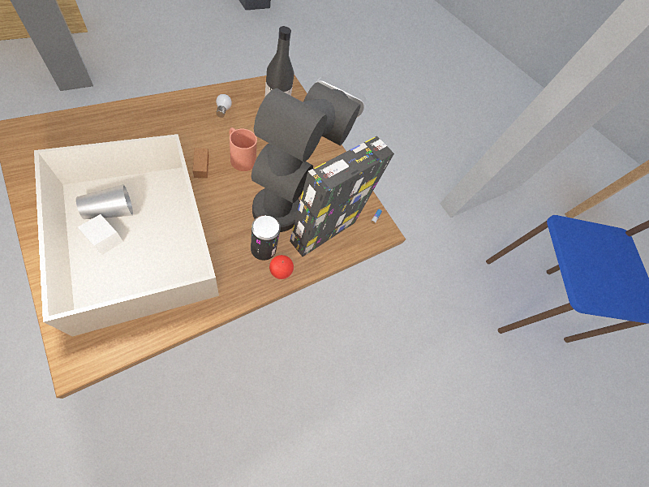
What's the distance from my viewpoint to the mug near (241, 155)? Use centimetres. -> Around 92.6 cm
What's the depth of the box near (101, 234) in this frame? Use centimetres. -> Around 76.1 cm
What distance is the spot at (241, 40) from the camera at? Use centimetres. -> Around 227.9 cm
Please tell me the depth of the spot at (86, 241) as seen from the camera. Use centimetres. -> Around 79.7 cm
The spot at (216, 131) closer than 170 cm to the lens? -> Yes
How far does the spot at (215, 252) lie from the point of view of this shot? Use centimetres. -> Around 85.6 cm
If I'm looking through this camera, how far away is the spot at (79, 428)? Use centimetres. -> Around 116.6 cm
